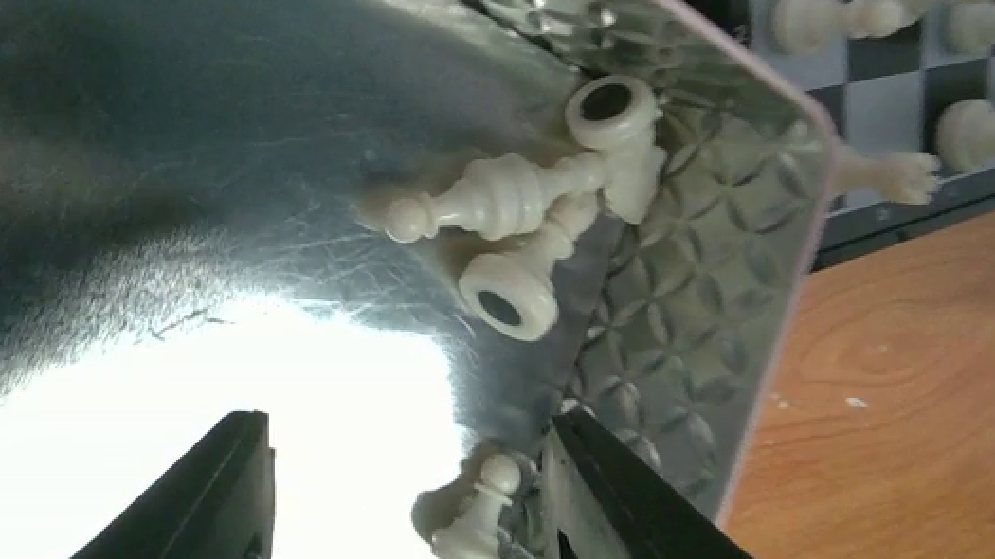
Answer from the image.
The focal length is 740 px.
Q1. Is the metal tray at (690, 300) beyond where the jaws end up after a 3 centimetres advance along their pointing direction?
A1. Yes.

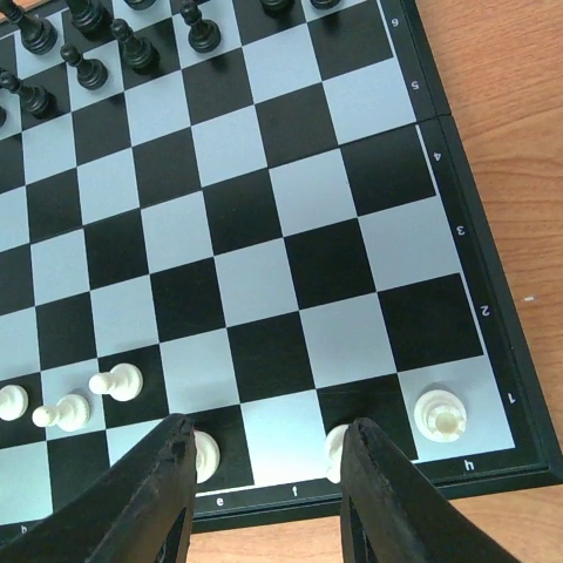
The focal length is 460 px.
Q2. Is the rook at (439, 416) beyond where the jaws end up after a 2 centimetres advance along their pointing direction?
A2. Yes.

